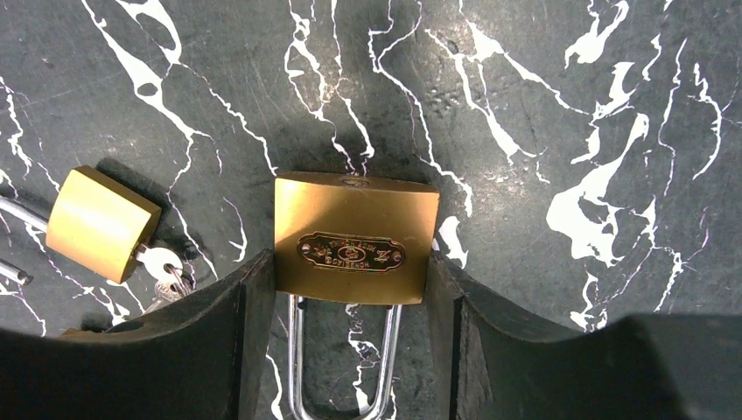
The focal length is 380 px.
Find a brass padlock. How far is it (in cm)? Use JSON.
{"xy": [104, 218], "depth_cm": 13.7}
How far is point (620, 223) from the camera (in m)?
0.145
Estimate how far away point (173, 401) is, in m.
0.064
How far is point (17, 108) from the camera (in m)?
0.135
